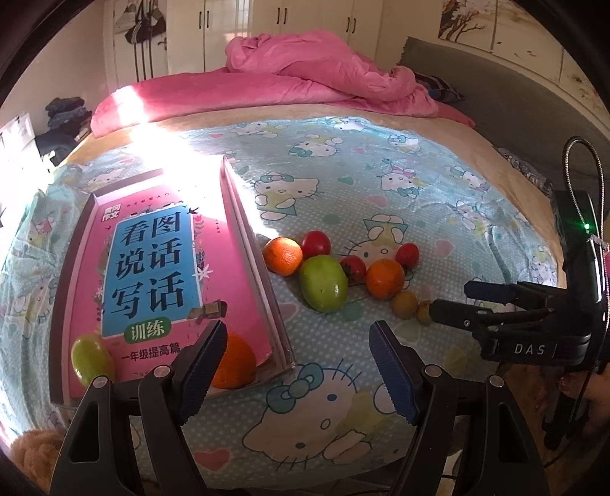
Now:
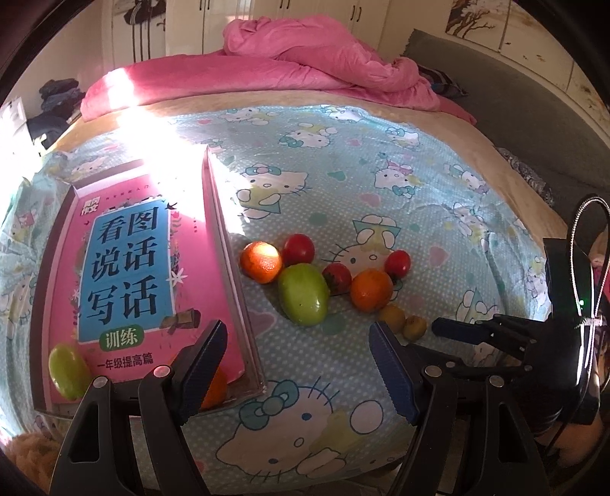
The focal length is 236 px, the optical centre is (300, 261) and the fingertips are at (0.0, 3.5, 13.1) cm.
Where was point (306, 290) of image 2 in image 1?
[326, 277]
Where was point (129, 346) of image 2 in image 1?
[156, 337]
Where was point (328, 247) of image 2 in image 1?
[343, 243]
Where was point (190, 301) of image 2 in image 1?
[217, 293]
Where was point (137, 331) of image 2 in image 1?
[164, 322]
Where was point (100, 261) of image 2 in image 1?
[124, 261]
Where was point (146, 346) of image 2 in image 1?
[174, 336]
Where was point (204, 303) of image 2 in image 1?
[230, 295]
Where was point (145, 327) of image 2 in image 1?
[172, 318]
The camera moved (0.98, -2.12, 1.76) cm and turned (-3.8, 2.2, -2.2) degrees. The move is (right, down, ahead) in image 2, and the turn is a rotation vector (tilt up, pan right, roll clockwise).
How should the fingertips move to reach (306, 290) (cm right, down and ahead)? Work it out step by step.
Same point in image 1: (326, 277)
Lens distortion: small
Corrected for the turn = (326, 277) rotated by (3.8, -2.2, 2.2) degrees = (316, 262)
Parallax in y = 262 − 290 = -28 px
Pixels from centre = 262 − 261 = 1 px
Depth = (focal length × move down − pixels from centre × move ahead) ÷ parallax = (236 × (-2.12) − 1 × 1.76) ÷ (-28) = (-500.32 − 1.76) ÷ (-28) = -502.08 ÷ (-28) = 17.9 cm
Right of the camera = (x − centre x) × depth ÷ focal length = (306 − 300) × 17.9 ÷ 236 = 0.5 cm
Down from the camera = (y − centre y) × depth ÷ focal length = (290 − 261) × 17.9 ÷ 236 = 2.2 cm
From the fingertips = (right, down, depth) − fingertips = (0.5, 2.2, 17.9) − (0.0, 3.5, 13.1) = (0.5, -1.3, 4.8) cm
Between the fingers? no
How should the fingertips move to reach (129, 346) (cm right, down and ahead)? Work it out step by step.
Same point in image 1: (156, 337)
Lens distortion: too large to triangulate
Depth by eye ≈ 14.8 cm
Right of the camera ≈ -14.1 cm
Down from the camera ≈ 7.0 cm
From the fingertips = (right, down, depth) − fingertips = (-14.1, 7.0, 14.8) − (0.0, 3.5, 13.1) = (-14.1, 3.5, 1.7) cm
Between the fingers? no
